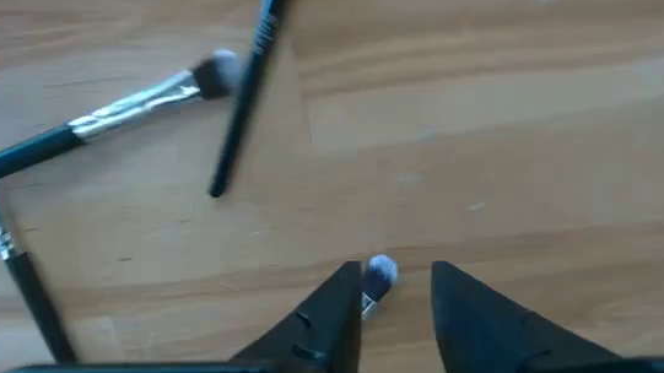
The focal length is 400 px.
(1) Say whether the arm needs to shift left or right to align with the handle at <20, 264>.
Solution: left
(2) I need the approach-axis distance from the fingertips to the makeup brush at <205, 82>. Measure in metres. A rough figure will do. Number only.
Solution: 0.03
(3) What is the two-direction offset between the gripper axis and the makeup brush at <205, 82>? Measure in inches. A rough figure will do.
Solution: left: 2, up: 2
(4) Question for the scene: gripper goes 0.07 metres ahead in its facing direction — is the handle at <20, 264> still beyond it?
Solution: no
